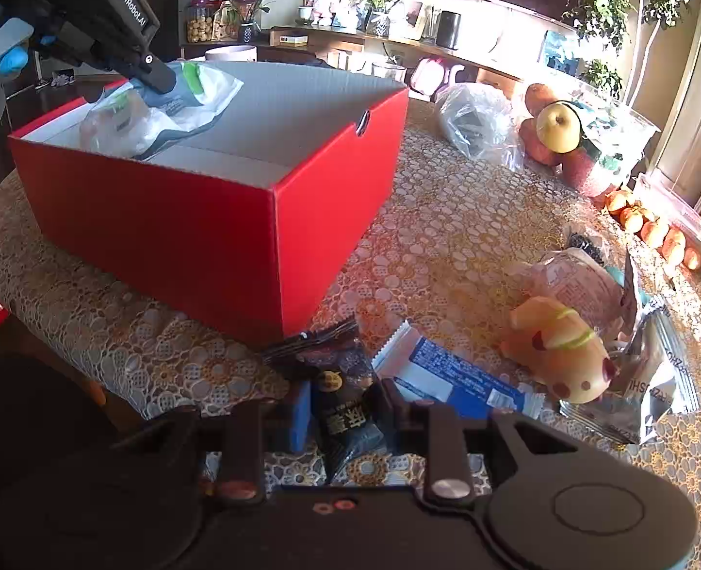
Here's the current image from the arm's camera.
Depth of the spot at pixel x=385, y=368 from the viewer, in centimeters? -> 18.7 cm
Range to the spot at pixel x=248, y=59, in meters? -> 0.451 m
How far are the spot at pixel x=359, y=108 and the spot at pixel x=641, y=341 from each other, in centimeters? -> 28.7 cm
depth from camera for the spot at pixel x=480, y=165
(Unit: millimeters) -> 421 mm
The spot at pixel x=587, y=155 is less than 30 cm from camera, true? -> no
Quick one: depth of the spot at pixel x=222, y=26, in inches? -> 72.4 in
